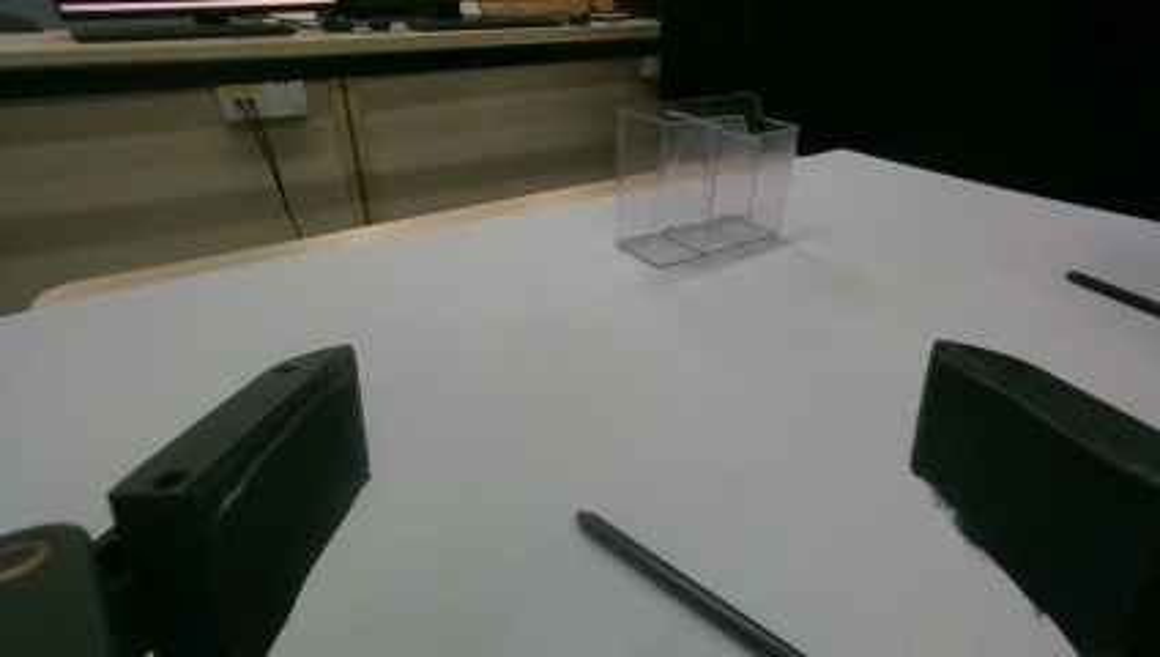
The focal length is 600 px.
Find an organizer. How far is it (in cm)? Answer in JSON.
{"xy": [701, 151], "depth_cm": 39.4}
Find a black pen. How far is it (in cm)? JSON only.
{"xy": [1076, 277], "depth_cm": 40.3}
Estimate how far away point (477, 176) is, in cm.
168.8
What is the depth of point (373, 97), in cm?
143.8
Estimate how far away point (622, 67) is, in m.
1.820
